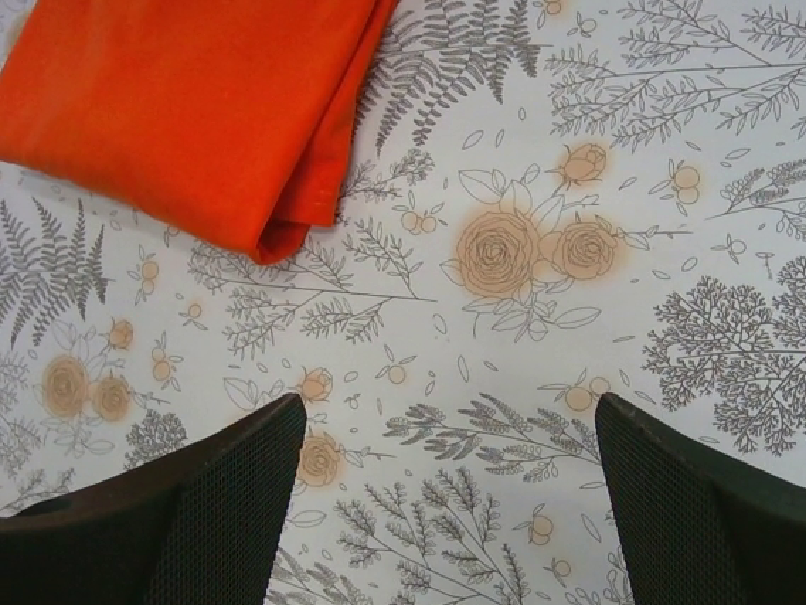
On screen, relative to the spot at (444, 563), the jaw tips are higher.
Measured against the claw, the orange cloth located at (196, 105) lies left.
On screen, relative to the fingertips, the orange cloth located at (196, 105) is higher.
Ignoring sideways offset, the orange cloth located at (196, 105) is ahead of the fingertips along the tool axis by 19 centimeters.
